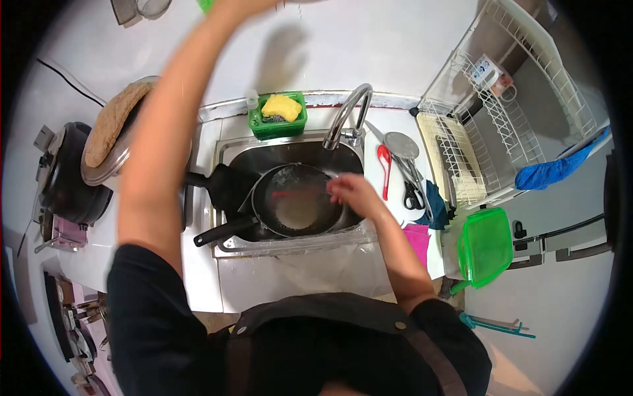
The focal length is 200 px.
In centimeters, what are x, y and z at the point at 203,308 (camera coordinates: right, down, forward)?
(-28.0, 28.3, 41.6)

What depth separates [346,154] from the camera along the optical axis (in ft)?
2.021

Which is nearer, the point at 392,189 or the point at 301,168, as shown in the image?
the point at 392,189

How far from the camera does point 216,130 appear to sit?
1.879ft

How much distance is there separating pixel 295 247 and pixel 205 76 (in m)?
0.420

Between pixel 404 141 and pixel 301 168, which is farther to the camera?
pixel 301 168

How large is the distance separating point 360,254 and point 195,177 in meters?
0.465

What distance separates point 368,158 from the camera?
0.563m

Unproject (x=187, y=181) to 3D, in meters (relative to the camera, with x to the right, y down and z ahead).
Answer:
(-0.319, -0.046, 0.449)

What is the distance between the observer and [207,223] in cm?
48.8

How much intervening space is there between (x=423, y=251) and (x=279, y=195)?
501mm

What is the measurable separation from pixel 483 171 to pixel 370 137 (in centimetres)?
44.7

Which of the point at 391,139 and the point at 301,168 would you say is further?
the point at 301,168

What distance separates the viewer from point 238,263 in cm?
46.3

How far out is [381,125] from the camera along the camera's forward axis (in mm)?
1049

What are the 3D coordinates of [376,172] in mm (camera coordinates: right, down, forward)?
(187, -78, 547)

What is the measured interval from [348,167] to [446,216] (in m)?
0.357

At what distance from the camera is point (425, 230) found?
504mm

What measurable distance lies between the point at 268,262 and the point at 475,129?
0.828m

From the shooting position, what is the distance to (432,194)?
519mm

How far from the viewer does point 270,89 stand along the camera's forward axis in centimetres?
51.8
